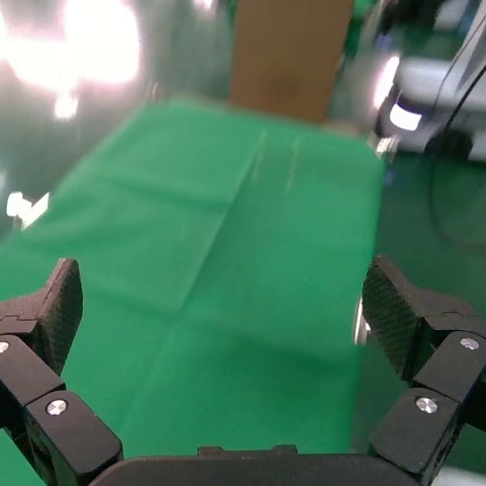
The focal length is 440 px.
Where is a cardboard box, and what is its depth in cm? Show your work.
Location: (289, 30)
Edge pixels: (235, 41), (339, 62)
Size in the image = √((339 − 235)² + (62 − 41)²) = 106 px
Real size ≈ 41.7 cm
Distance from the camera = focal length × real size ÷ size in the image = 440 × 41.7 ÷ 106 = 173.1 cm
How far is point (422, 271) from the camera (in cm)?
179.3
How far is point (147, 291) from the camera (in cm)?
69.1
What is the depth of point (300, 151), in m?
1.015
